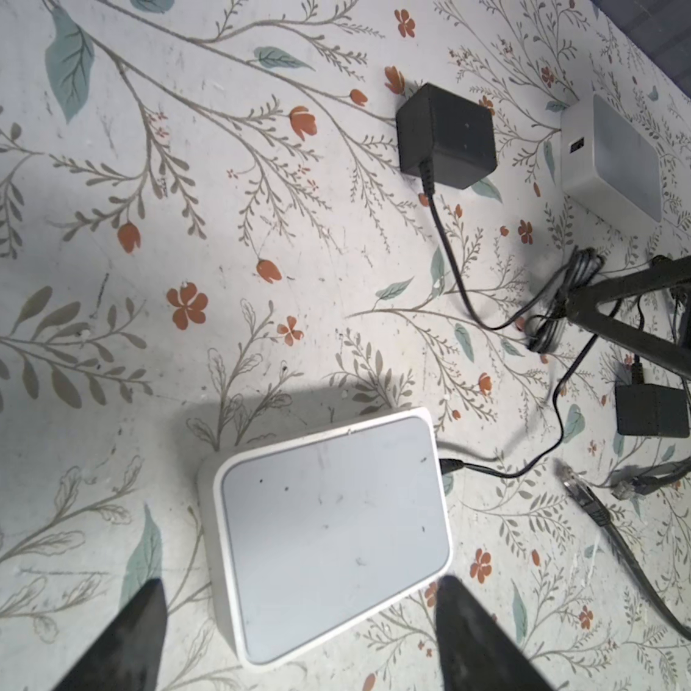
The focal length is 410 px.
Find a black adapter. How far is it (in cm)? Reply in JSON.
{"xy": [444, 125], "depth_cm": 21.0}
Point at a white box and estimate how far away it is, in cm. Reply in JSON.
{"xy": [326, 529], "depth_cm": 15.7}
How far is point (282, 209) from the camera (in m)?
0.188
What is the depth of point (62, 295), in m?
0.142
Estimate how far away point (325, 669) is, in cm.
17.4
